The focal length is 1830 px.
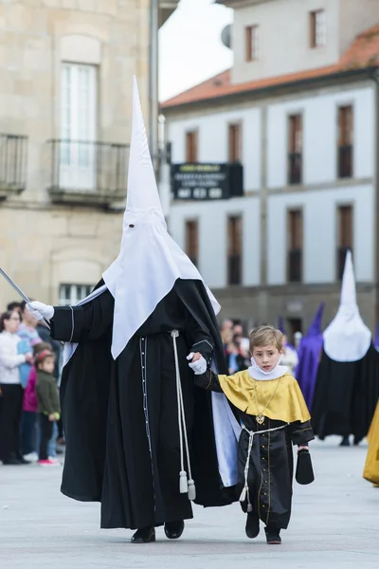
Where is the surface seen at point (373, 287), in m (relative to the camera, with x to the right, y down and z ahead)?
(5.55, 0.10, 55.09)

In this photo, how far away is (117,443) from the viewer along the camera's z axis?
10734 mm

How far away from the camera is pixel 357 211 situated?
184 ft

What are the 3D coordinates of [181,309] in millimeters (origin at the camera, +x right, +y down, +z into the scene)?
(-48, 150, 10945)

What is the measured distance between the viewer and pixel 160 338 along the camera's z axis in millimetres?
10891

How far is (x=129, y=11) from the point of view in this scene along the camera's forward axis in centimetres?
3169

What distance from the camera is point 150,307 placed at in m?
10.9

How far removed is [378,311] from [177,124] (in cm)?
1218

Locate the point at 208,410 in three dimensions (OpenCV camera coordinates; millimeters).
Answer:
(116, 749, 10922)

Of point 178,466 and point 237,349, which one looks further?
point 237,349

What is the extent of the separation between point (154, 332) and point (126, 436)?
0.65 meters

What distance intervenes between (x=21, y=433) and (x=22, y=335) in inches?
43.7

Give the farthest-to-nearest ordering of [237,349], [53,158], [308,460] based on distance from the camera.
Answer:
[53,158] > [237,349] > [308,460]

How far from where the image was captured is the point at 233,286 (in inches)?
2383

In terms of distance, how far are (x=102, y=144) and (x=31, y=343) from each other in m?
11.5

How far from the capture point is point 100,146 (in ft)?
103

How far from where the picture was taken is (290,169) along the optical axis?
58594 millimetres

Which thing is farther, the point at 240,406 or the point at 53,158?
the point at 53,158

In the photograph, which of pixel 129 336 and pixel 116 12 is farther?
pixel 116 12

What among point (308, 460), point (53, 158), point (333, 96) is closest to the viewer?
point (308, 460)

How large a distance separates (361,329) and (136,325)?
13.6m

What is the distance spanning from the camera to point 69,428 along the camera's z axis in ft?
35.9

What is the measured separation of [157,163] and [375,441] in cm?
1878
